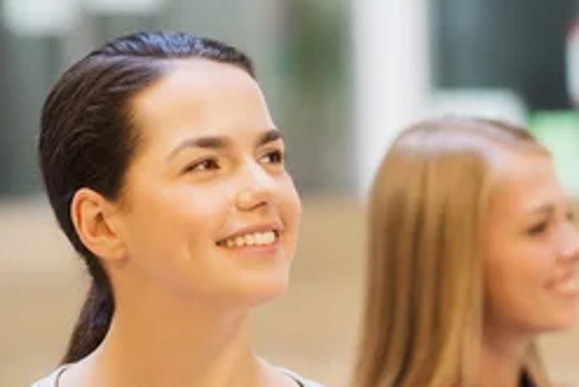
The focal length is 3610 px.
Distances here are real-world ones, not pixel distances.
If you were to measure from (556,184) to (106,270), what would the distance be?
1.57 m

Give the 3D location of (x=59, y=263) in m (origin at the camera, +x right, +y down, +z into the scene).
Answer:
(-1.28, 0.39, 20.11)

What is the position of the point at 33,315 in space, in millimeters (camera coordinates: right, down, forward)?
(-1253, 597, 17685)

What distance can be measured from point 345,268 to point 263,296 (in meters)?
12.2

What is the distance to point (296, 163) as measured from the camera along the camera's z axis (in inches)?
787

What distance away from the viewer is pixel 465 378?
5.74m

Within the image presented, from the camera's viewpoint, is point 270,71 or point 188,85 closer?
point 188,85

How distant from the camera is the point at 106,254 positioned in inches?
176

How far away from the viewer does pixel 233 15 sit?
20.6 metres

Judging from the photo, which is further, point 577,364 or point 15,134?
point 15,134

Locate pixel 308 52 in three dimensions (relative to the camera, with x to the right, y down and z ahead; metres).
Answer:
(0.11, -0.80, 20.66)

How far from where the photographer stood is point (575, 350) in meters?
12.2

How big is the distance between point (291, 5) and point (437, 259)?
1488 cm

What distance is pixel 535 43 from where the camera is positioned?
72.8ft

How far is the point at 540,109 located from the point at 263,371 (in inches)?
687

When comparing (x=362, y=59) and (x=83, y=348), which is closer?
(x=83, y=348)

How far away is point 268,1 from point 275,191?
53.7 feet

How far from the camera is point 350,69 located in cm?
2109

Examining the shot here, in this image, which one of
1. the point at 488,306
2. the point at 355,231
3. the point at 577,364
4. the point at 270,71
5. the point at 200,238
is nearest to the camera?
the point at 200,238

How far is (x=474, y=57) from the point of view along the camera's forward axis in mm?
22240

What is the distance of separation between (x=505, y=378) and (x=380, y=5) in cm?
1581

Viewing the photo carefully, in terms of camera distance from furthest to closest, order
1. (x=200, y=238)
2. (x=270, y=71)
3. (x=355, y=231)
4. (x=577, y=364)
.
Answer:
(x=270, y=71), (x=355, y=231), (x=577, y=364), (x=200, y=238)

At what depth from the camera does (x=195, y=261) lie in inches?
166
